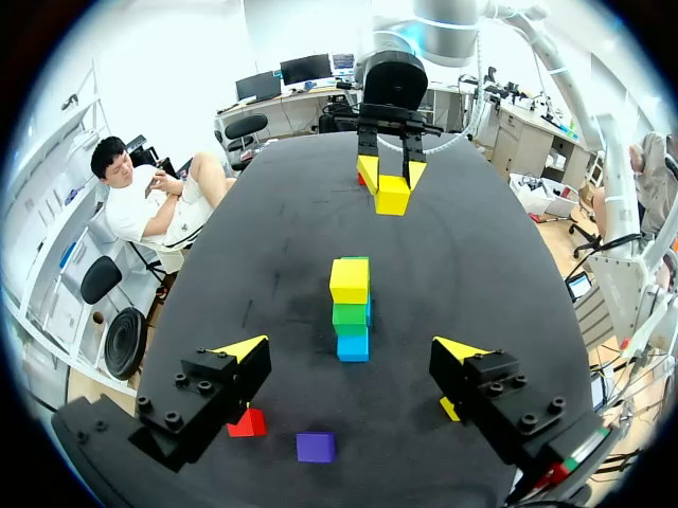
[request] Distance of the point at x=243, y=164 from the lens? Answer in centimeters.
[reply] Approx. 117cm
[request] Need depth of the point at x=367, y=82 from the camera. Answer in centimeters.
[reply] Approx. 18cm
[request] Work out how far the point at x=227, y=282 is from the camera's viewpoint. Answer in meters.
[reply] Approx. 0.31m
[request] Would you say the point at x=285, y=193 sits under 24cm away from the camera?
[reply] No
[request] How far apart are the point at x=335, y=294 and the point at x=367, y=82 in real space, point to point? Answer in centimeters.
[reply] Approx. 22cm
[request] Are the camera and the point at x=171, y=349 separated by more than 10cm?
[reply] Yes
